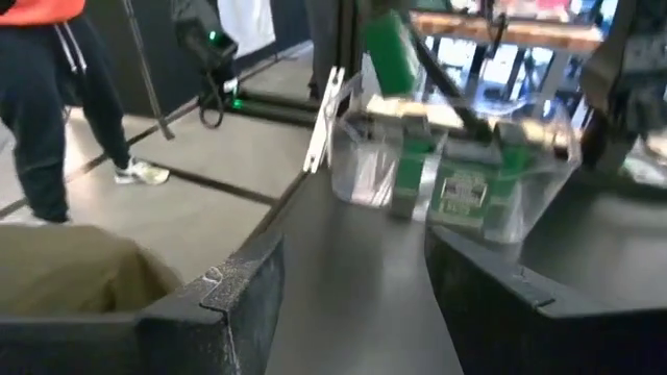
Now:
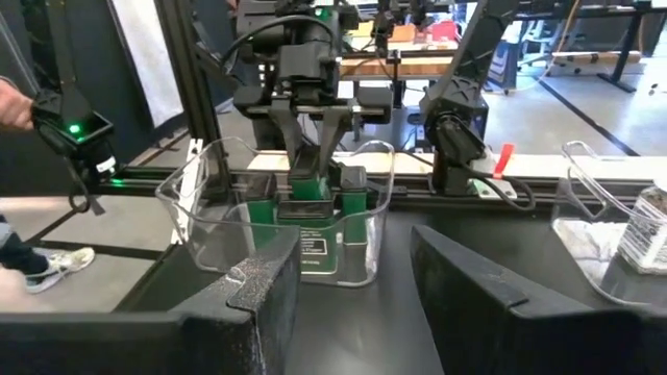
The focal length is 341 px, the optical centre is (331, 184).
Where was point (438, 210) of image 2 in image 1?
[578, 185]
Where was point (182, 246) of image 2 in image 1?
[316, 174]
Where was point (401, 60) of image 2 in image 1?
[508, 25]
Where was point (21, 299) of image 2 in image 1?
[103, 203]
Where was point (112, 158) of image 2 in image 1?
[235, 79]
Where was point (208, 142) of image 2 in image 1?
[354, 72]
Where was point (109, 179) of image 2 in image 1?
[232, 101]
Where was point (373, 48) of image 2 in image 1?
[474, 10]
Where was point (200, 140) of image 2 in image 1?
[342, 69]
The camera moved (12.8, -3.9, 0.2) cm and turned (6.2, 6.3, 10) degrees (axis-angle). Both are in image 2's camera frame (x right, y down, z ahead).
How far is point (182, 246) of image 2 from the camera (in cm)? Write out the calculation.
Match in image 1: (316, 174)
Lens distortion: small
Corrected for the turn = (316, 174) rotated by (-6.2, -6.3, -10) degrees = (280, 217)
Shift in x = 280 - 182 = 98 px
Pixels from centre = 280 - 331 = -51 px
Depth = (focal length · move right - pixels from centre · move ahead) / shift = (341 · 12.8 - (-51) · 0.2) / 98 = (4364.8 - (-10.2)) / 98 = 4375 / 98 = 44.6 cm
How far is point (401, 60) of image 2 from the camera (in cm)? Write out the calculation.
Match in image 1: (508, 25)
Lens distortion: small
Corrected for the turn = (508, 25) rotated by (-6.2, -6.3, -10) degrees = (432, 51)
Shift in x = 432 - 401 = 31 px
Pixels from centre = 432 - 331 = 101 px
Depth = (focal length · move right - pixels from centre · move ahead) / shift = (341 · 12.8 - 101 · 0.2) / 31 = (4364.8 - 20.2) / 31 = 4344.6 / 31 = 140.1 cm
